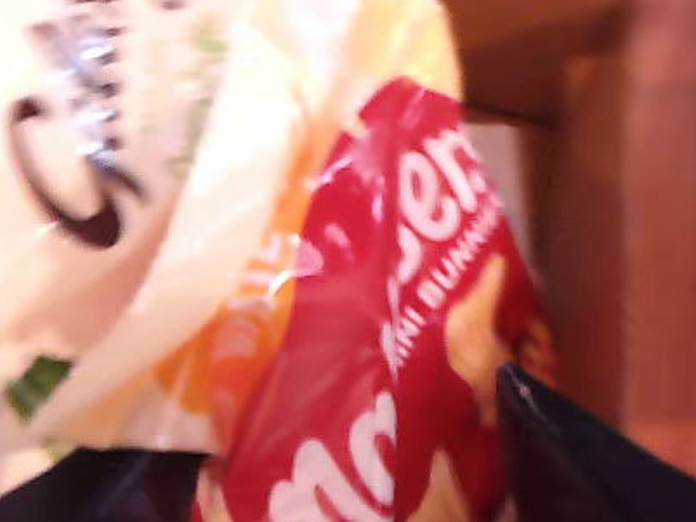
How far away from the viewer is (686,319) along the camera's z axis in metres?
0.23

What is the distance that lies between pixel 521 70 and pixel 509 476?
5.68 inches

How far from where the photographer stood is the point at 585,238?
238 millimetres

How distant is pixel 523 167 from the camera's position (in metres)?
0.24

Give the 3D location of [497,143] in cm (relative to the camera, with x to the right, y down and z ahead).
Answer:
(4.7, -3.7, 24.7)

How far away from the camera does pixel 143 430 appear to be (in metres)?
0.10

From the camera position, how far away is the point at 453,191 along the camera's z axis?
12.7cm

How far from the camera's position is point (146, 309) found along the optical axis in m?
0.10

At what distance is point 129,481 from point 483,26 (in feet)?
0.56

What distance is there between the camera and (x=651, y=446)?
21.5 centimetres

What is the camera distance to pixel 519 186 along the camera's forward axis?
0.24m

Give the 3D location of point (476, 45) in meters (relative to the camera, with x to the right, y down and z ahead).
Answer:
(0.038, -0.064, 0.231)

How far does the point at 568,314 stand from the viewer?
0.745ft

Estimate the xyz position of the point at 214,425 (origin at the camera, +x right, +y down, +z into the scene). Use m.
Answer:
(-0.018, 0.022, 0.104)
